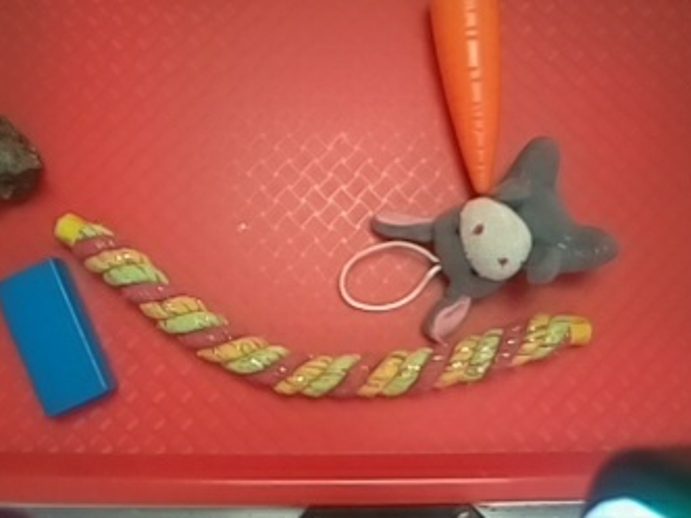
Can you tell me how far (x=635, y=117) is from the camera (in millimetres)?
307

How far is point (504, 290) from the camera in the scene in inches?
11.35

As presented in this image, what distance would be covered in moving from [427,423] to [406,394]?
1.5 centimetres

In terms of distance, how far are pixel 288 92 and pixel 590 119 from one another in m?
0.133

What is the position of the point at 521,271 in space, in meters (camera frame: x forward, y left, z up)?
(0.290, -0.074, -0.005)

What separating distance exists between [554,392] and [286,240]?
130 millimetres

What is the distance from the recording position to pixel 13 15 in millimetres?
306

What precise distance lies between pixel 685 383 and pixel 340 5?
0.223m

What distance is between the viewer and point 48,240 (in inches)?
11.39

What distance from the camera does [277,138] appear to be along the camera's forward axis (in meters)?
0.299

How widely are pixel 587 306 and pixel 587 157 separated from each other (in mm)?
66

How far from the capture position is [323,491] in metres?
0.268

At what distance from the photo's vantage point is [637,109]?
0.308 meters

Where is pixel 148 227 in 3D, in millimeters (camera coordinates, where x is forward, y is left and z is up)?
(291, 83, 13)

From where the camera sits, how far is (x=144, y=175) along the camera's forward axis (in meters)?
0.295

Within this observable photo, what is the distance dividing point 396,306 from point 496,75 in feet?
0.345

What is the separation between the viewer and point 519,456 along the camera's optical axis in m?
0.280

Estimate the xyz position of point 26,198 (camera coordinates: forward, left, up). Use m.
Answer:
(0.292, 0.137, 0.026)
